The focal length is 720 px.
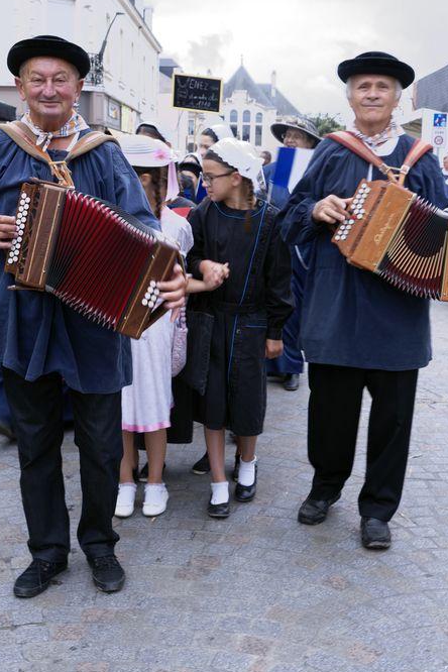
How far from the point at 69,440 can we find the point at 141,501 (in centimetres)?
115

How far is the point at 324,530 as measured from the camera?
143 inches

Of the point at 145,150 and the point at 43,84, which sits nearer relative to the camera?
the point at 43,84

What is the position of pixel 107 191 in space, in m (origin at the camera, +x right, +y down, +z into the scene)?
(-0.46, -0.58, 2.88)

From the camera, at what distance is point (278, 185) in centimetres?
545

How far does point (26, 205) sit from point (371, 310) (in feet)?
5.21

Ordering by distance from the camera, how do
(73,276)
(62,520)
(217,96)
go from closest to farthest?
(73,276) → (62,520) → (217,96)

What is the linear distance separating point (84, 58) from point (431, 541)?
8.81 ft

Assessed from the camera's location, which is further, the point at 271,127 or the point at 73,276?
the point at 271,127

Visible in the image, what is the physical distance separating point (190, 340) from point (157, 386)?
0.29 meters

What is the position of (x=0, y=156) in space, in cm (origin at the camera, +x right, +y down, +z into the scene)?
(-86, -69, 277)

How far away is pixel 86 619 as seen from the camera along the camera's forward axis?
9.24ft

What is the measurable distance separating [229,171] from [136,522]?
183cm

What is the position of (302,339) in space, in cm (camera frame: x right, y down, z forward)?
(37, 2, 346)

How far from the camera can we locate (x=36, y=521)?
304 cm

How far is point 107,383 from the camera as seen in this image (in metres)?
2.88

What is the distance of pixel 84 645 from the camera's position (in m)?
2.65

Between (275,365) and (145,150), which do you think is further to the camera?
(275,365)

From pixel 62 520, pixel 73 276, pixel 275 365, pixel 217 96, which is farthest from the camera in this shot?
pixel 217 96

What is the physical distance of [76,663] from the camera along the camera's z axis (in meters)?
2.54

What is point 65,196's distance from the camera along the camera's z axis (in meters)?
2.52

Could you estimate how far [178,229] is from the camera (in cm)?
371

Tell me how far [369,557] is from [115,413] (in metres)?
1.37
